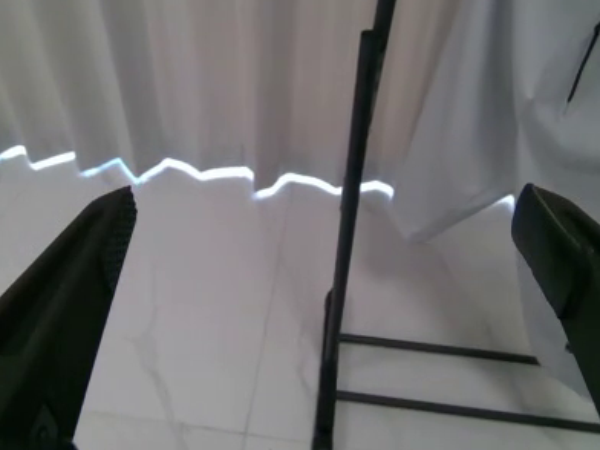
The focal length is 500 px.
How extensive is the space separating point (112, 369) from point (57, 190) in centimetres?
67.3

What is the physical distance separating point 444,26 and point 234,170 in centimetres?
74.0

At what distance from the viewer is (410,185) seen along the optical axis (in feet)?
3.075

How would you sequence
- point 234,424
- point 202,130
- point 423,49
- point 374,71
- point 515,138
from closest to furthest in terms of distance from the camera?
point 374,71
point 515,138
point 234,424
point 423,49
point 202,130

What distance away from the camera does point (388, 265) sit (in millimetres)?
1338

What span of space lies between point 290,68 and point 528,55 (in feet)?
2.566

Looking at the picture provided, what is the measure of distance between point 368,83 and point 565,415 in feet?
2.820

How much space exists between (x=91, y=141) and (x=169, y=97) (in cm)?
30.4

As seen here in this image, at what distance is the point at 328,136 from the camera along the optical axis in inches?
56.92

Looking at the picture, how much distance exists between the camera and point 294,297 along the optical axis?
1.244 metres

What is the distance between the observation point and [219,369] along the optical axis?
1079mm

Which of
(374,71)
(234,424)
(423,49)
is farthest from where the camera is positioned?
(423,49)

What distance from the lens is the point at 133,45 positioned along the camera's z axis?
4.275 feet

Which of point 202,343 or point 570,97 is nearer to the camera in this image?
point 570,97

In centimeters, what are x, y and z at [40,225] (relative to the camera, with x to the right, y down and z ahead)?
(-72.1, 0.2, 135.2)

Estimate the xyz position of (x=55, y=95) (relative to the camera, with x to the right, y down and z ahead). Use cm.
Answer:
(-71.1, -37.7, 141.1)

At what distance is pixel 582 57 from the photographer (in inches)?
23.13

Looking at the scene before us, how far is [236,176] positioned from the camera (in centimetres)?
157.6

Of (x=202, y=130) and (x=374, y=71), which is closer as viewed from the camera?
(x=374, y=71)

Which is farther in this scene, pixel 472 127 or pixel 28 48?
pixel 28 48

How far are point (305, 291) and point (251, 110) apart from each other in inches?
20.69

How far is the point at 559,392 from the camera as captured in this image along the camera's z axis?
3.567ft

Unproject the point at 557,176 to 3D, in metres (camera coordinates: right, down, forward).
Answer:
(0.346, -0.065, 0.674)
